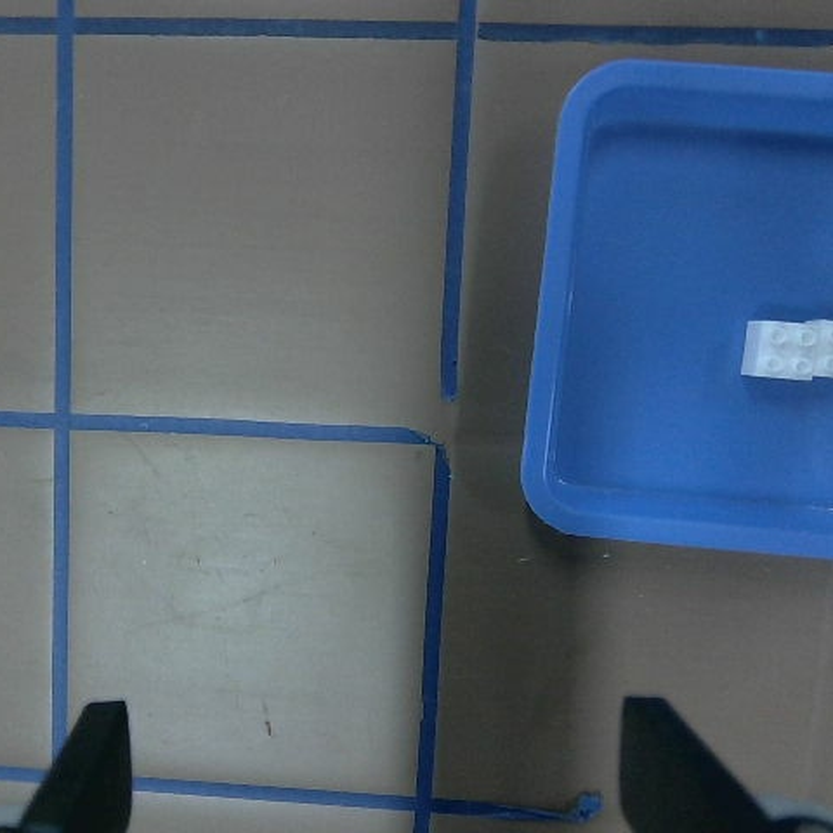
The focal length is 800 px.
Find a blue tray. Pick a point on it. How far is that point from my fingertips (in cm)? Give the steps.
Where the fingertips would meet: pixel (379, 708), depth ≈ 16.0 cm
Blue tray: pixel (712, 183), depth ≈ 47.2 cm
Forward = object depth - fingertip depth = 47.2 - 16.0 = 31.2 cm
Right of the fingertips ≈ 22.0 cm
Down from the fingertips ≈ -19.6 cm
Straight-line distance = √(forward² + right² + down²) = √(31.2² + 22.0² + (-19.6)²) = 42.9 cm
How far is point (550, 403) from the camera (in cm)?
46.0
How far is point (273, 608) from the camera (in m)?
0.516
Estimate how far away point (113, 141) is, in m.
0.493
